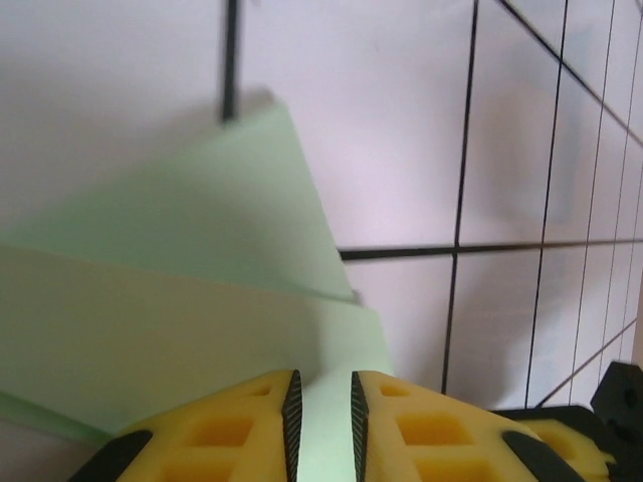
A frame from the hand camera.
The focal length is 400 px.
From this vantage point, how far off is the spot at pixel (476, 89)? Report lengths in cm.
15.0 cm from the camera.
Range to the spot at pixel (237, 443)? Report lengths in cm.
Estimated at 7.1 cm.
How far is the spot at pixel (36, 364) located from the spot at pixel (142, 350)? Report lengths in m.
I'd say 0.016 m.
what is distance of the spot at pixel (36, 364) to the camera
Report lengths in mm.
61 mm from the camera.
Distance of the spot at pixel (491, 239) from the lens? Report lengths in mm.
The spot at pixel (491, 239) sits about 173 mm away.
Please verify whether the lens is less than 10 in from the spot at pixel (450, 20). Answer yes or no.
Yes
